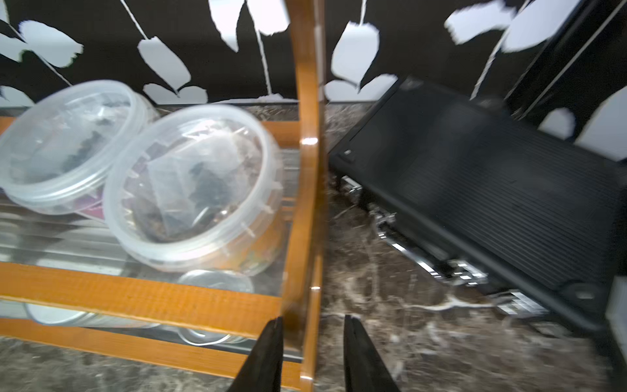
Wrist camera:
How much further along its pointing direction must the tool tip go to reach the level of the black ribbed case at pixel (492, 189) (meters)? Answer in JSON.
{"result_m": 0.161}

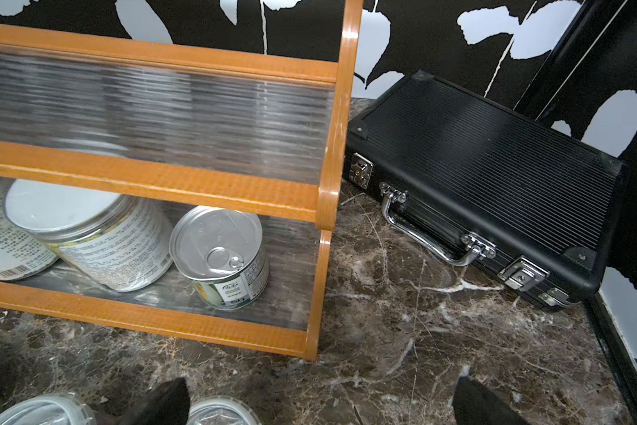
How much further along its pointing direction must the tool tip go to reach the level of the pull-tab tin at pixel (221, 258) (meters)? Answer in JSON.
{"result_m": 0.126}

